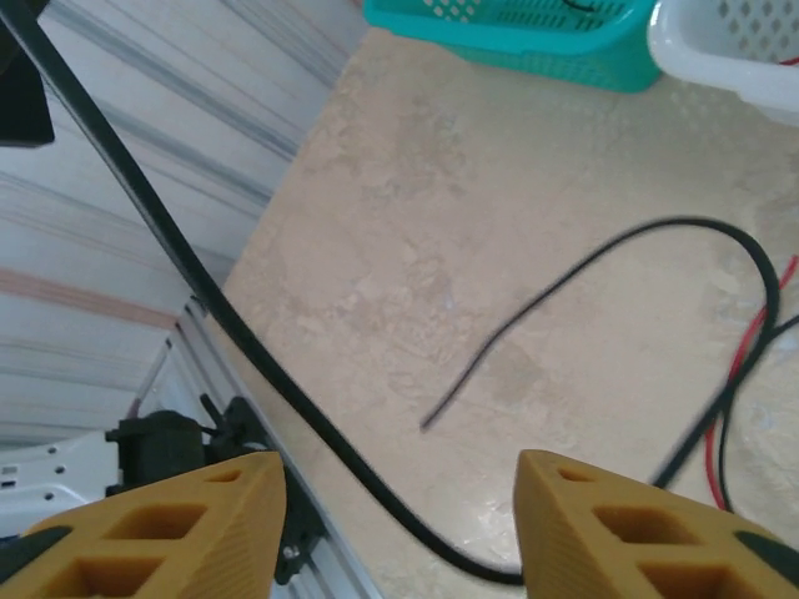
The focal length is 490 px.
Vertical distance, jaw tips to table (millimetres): 249
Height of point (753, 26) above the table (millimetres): 52
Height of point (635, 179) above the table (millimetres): 0
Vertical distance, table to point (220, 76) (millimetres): 102
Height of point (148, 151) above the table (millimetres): 135
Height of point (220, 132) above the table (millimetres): 70
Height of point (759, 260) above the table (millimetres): 0
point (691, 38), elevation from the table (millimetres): 96
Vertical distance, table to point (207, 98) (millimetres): 103
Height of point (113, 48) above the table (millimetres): 210
